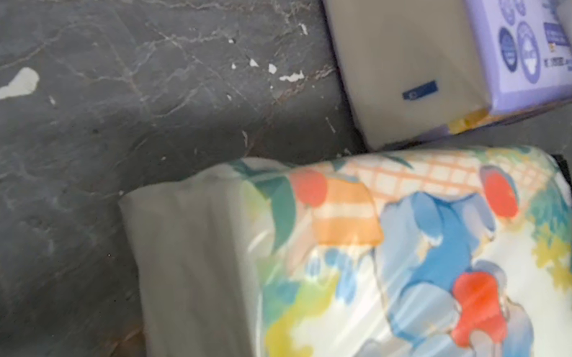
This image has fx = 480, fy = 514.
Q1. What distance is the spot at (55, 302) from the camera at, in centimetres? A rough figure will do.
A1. Approx. 12 centimetres

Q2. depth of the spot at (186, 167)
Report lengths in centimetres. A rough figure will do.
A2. Approx. 15 centimetres

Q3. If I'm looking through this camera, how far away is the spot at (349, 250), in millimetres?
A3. Approx. 110 millimetres

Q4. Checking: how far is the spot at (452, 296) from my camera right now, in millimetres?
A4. Approx. 128 millimetres

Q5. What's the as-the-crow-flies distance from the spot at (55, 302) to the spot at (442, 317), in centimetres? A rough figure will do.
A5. Approx. 9 centimetres

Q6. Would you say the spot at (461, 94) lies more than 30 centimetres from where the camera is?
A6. No

